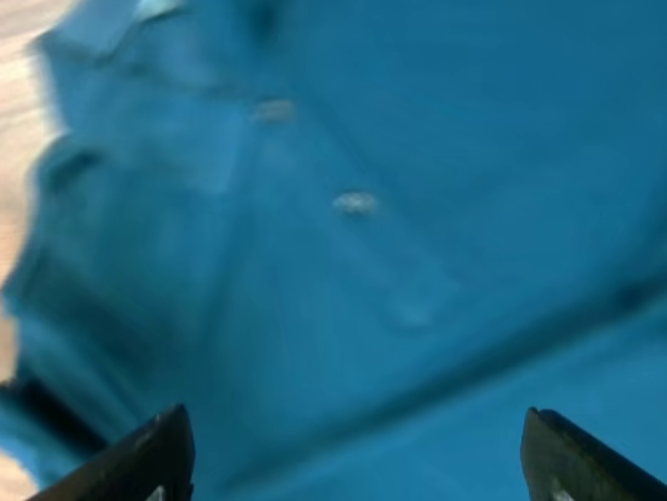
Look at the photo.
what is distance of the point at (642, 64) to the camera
roughly 19.0 cm
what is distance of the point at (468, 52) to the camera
roughly 21.2 cm
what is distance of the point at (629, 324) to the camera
roughly 21.0 cm
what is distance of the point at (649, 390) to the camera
roughly 21.2 cm
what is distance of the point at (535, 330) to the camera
roughly 22.5 cm
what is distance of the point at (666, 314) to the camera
roughly 20.4 cm
